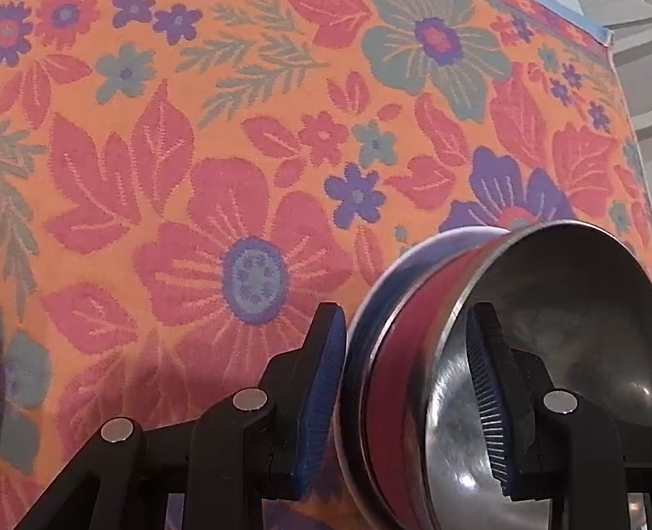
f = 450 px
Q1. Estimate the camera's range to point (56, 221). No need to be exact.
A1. around 17 centimeters

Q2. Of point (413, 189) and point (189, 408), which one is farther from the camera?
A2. point (413, 189)

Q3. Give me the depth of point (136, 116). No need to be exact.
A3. around 19 centimeters

